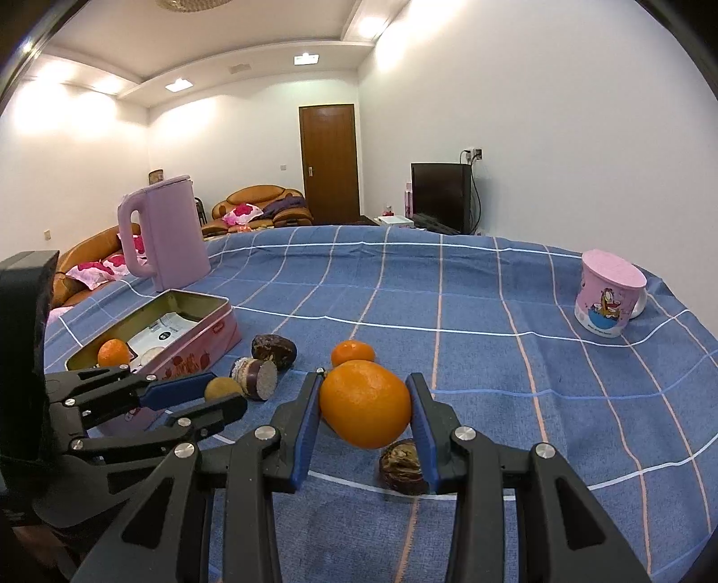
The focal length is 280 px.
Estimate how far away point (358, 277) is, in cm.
41.5
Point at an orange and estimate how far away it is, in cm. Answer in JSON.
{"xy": [364, 403], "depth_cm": 9.8}
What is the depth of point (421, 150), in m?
2.082
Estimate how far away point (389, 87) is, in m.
2.335
